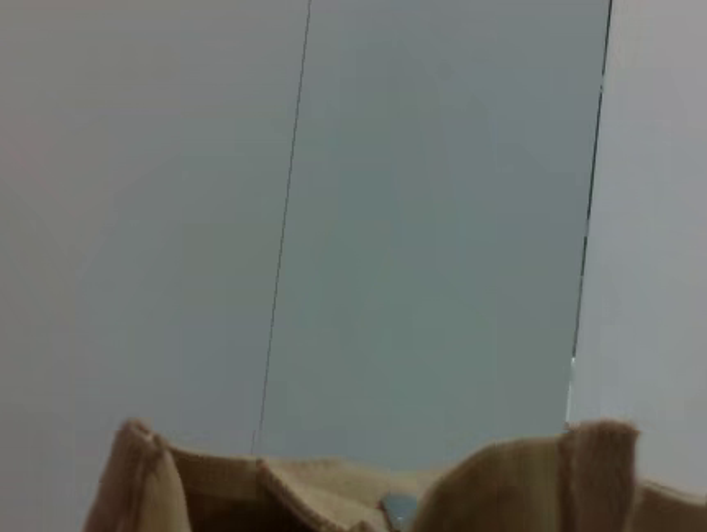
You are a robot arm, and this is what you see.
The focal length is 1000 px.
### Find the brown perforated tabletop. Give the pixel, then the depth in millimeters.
No brown perforated tabletop in this image

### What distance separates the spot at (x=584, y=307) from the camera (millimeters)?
945 mm

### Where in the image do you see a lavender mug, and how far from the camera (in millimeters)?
Not visible

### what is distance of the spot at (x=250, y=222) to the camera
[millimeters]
629 mm

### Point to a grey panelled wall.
(x=253, y=153)

